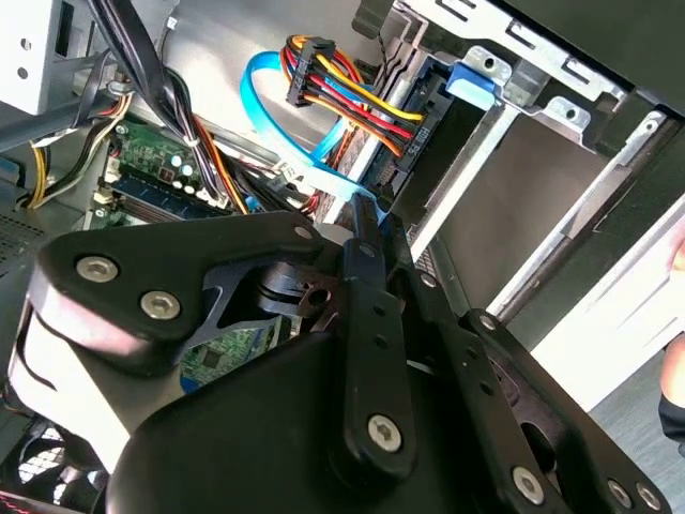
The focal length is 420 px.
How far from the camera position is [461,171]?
0.17 metres

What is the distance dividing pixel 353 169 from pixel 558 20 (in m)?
0.09

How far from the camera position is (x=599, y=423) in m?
1.70

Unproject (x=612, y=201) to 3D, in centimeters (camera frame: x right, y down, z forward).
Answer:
(9.9, -1.9, 15.3)

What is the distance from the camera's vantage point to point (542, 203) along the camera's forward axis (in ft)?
0.70

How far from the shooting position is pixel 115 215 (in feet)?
1.10

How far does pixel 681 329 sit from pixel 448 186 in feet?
1.21

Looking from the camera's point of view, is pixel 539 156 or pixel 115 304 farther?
pixel 539 156

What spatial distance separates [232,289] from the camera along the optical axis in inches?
3.82

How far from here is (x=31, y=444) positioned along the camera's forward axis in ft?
1.04

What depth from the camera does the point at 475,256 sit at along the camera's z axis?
0.858 feet

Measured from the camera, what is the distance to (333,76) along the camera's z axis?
0.498 feet

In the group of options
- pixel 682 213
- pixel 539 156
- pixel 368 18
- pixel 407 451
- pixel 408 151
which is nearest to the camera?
pixel 407 451

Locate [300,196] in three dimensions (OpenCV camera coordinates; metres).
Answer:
(-0.027, -0.039, 0.284)

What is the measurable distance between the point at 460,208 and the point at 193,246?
259mm

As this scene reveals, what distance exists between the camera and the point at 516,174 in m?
0.25

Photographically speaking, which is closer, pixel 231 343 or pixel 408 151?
pixel 408 151

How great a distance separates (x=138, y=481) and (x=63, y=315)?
0.098 feet

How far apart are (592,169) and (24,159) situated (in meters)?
0.38

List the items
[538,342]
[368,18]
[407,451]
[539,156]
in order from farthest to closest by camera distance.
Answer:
[539,156]
[538,342]
[368,18]
[407,451]

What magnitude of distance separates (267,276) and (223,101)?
0.24 m

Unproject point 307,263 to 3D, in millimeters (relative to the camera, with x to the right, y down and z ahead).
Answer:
(-9, 3, 112)

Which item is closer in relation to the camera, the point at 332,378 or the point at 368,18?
the point at 332,378
